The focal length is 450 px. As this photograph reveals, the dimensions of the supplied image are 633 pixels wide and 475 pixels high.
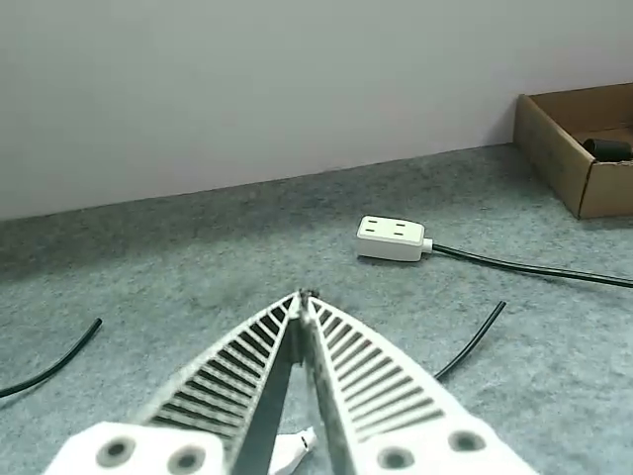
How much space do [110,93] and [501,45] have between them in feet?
1.20

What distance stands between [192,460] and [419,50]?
1.363 feet

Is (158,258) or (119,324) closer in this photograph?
(119,324)

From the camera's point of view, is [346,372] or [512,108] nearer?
[346,372]

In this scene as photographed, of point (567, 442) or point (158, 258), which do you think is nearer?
point (567, 442)

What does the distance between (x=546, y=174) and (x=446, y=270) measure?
156 mm

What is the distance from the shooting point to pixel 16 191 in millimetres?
460

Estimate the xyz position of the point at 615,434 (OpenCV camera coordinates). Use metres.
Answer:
(0.143, 0.095, 0.212)

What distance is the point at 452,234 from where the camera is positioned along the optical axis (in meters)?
0.36

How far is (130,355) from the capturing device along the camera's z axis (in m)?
0.30

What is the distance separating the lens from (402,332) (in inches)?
11.09

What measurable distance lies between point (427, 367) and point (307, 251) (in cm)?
14.3

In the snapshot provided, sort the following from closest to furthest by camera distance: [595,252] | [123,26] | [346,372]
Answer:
1. [346,372]
2. [595,252]
3. [123,26]

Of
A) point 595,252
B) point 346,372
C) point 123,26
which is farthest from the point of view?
point 123,26

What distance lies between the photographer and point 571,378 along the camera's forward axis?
0.24m

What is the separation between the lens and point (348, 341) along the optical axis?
106 millimetres

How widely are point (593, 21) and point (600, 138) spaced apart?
111 mm

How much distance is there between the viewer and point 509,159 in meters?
0.45

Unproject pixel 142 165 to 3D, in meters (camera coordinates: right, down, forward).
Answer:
(-0.176, -0.072, 0.456)

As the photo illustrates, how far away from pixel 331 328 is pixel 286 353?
0.046ft

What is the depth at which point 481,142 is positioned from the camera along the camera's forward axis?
1.550 feet

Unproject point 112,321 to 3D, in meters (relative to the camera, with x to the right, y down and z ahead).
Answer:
(-0.149, 0.062, 0.327)

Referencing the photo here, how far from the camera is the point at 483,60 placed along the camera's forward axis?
42.3cm
